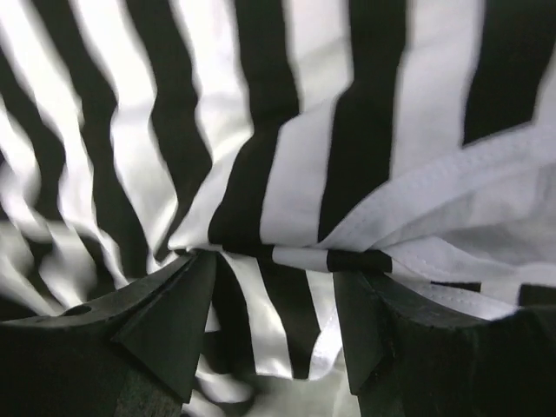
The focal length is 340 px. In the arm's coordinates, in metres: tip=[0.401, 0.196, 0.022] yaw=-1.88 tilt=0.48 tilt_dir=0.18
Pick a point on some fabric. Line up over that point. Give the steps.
Fabric: pixel (288, 136)
Where the gripper would land: (272, 249)
Error right in the picture ~ 0.009 m
Error up in the picture ~ 0.051 m
Picture right, in the arm's axes = (cos(yaw), sin(yaw)) = (cos(-1.88), sin(-1.88)) = (-0.304, -0.953)
Picture up, in the arm's axes = (-sin(yaw), cos(yaw)) = (0.953, -0.304)
Move = error right * picture right + error up * picture up = 0.009 * (-0.304, -0.953) + 0.051 * (0.953, -0.304) = (0.046, -0.024) m
New position = tip + move = (0.401, 0.196) + (0.046, -0.024) = (0.447, 0.172) m
Length of the move = sqrt(0.046**2 + (-0.024)**2) = 0.052 m
Lined up before moving (within 0.02 m)? 0.052 >= 0.02, so no
